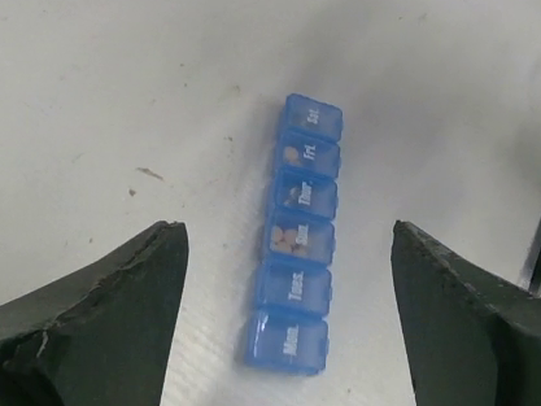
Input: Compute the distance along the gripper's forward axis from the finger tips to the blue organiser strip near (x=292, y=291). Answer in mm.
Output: 42
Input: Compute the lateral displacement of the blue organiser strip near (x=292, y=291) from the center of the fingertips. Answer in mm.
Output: right: 3
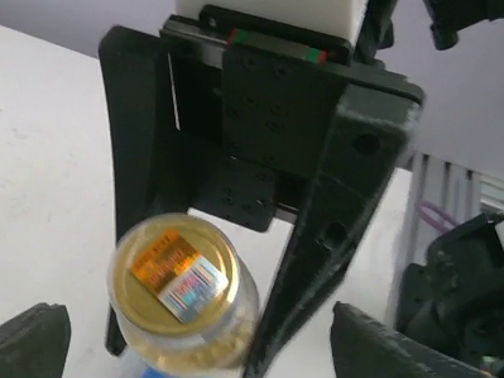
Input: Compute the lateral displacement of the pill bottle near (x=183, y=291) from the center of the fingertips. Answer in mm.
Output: left: 4
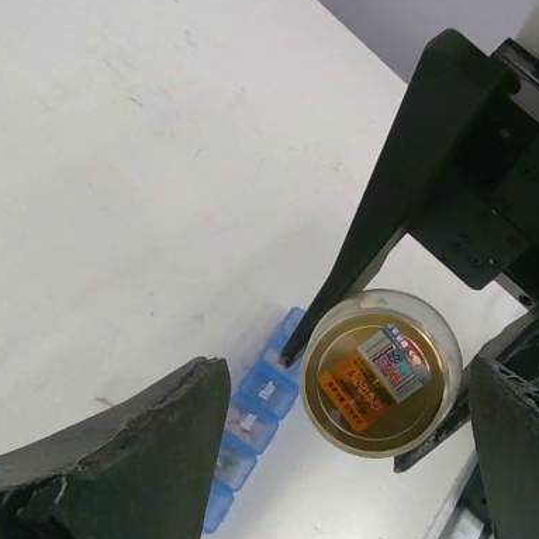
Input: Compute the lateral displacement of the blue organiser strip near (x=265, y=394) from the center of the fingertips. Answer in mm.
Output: left: 57
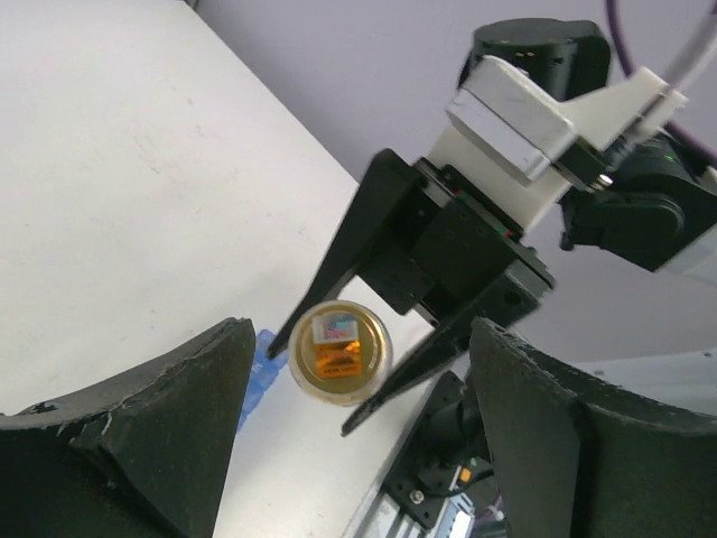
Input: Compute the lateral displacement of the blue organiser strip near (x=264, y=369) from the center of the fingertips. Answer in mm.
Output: left: 91
